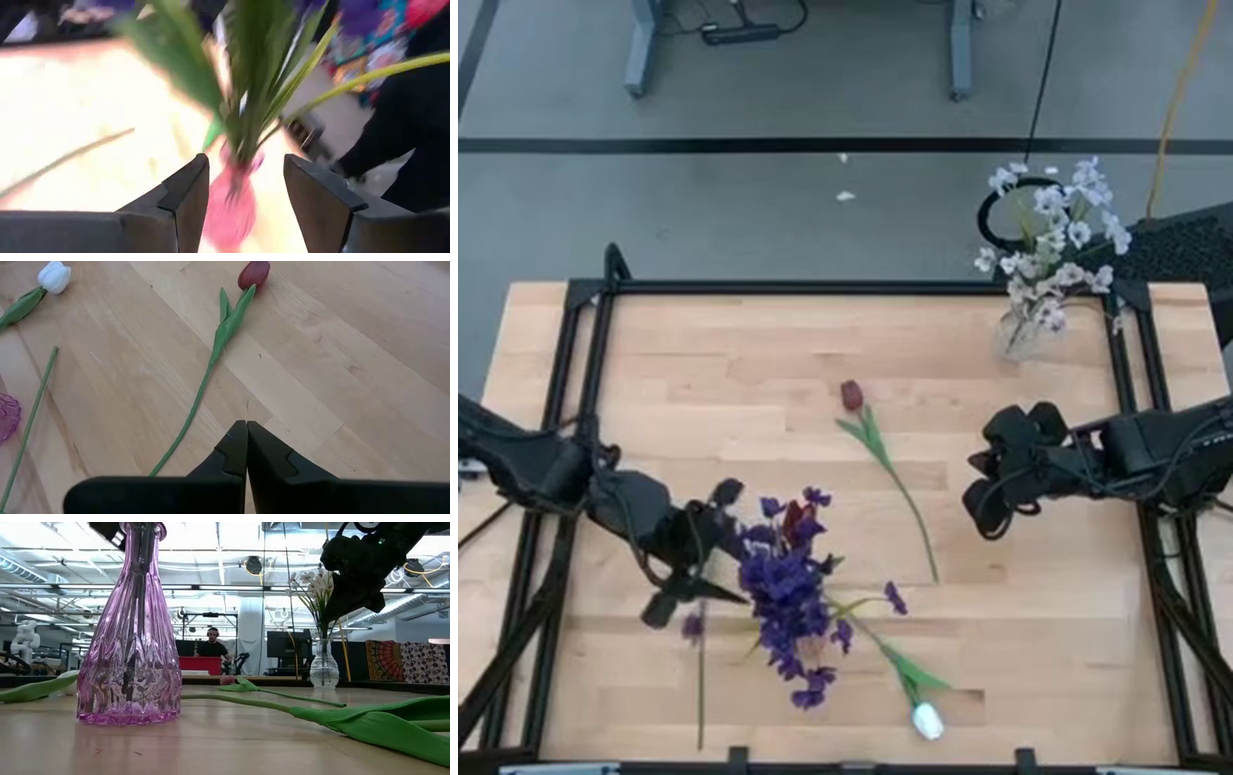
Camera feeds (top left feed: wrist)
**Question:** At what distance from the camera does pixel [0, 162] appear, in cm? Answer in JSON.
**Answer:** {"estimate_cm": 30.5}

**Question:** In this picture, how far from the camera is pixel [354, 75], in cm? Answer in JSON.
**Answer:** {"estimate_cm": 187.8}

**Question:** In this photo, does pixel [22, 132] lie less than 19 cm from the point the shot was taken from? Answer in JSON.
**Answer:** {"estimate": false}

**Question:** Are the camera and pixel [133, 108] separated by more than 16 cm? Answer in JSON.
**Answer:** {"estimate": true}

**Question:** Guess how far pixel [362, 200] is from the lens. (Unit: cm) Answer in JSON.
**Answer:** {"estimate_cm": 6.3}

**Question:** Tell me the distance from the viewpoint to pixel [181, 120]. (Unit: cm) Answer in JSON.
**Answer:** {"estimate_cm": 39.5}

